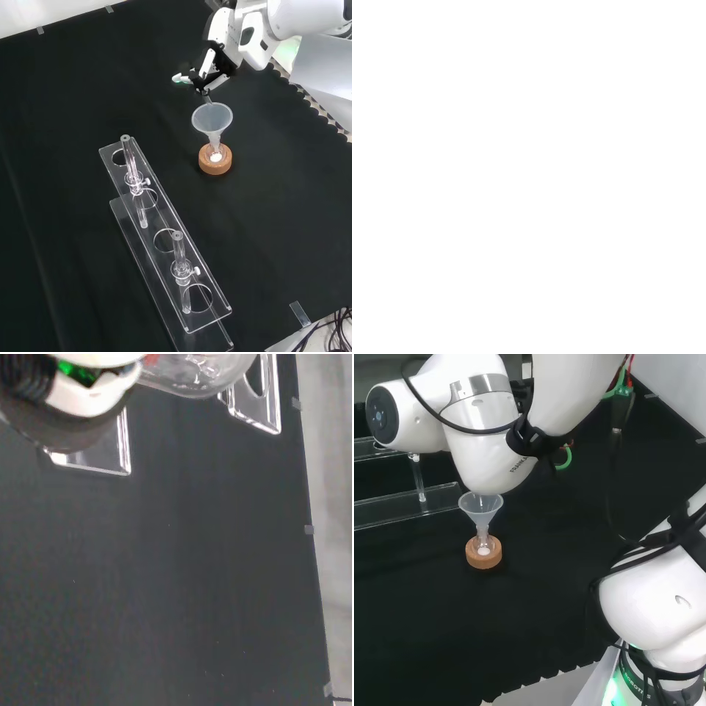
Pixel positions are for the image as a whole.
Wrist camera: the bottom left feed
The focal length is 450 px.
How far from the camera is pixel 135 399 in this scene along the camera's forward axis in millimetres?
475

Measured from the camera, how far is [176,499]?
0.514 meters

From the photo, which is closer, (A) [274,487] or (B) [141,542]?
(B) [141,542]

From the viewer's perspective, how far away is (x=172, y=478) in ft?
1.670

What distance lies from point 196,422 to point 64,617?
0.986 feet

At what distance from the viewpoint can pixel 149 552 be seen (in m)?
0.467

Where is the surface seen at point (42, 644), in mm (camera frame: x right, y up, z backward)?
(-105, -91, -358)

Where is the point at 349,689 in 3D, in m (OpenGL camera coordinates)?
(0.336, -0.311, -0.869)

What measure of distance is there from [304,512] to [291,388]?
8.98 inches

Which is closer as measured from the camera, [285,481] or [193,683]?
[193,683]

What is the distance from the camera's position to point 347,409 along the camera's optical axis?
865mm

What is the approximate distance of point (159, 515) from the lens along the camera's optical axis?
1.595 feet

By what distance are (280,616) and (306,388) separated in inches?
18.46

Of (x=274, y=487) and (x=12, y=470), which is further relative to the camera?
(x=274, y=487)

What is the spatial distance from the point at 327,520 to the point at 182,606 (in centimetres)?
49.6

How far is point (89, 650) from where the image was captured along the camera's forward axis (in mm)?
393

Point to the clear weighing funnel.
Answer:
[195,371]

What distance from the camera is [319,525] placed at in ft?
2.820
